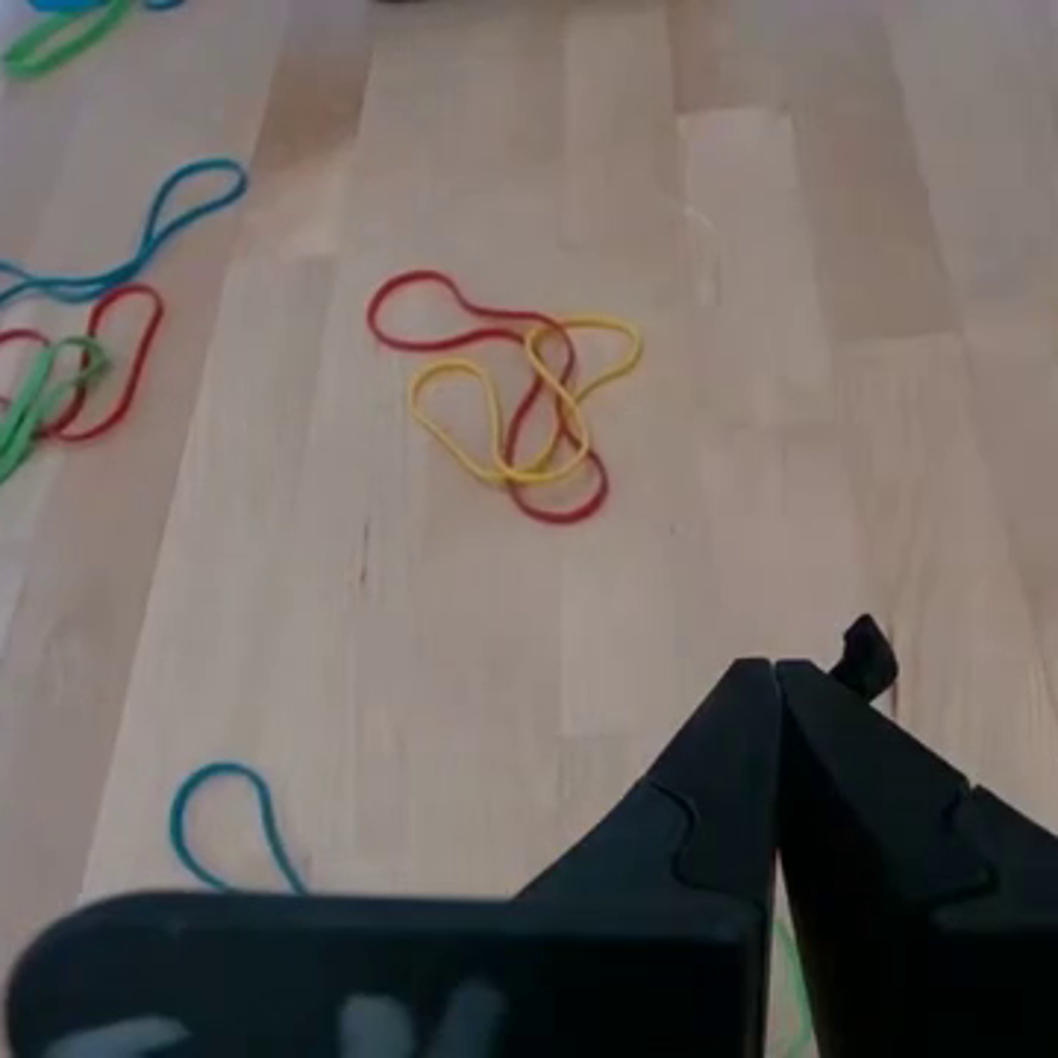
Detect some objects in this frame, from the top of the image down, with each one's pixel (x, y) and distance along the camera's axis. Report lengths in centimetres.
green rubber band: [33, 51]; 47.4 cm
yellow rubber band: [542, 471]; 32.1 cm

